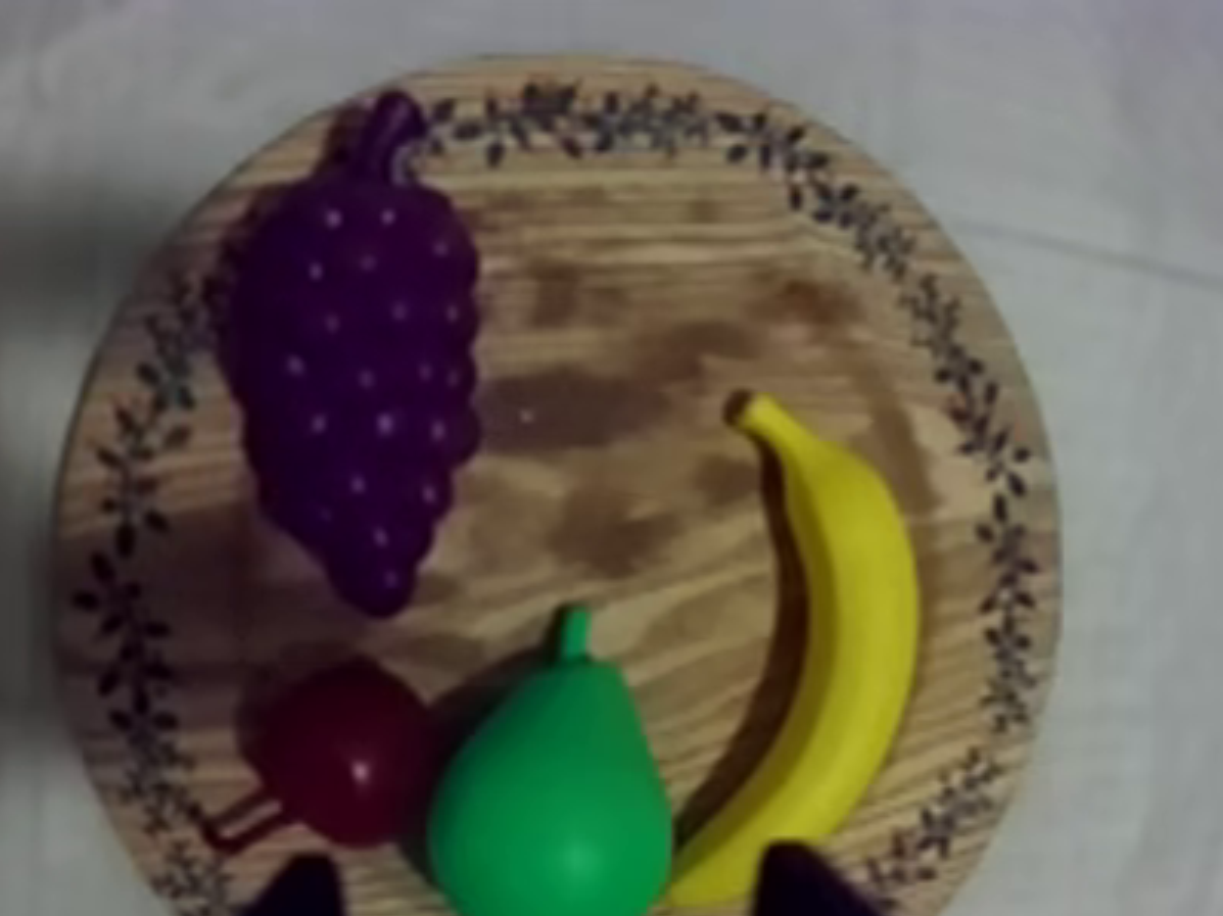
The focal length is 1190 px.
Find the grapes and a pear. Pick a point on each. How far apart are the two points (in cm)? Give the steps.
Grapes: pixel (354, 369), depth: about 29.6 cm
Pear: pixel (553, 816), depth: about 31.0 cm
Difference across the image: about 12.7 cm
Depth difference = 31.0 - 29.6 = 1.4 cm
Total distance = sqrt(difference across the image^2 + depth difference^2) = sqrt(12.7^2 + 1.4^2) = 12.8 cm
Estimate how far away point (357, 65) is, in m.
0.345
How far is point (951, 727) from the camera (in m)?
0.379
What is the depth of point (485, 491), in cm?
35.2
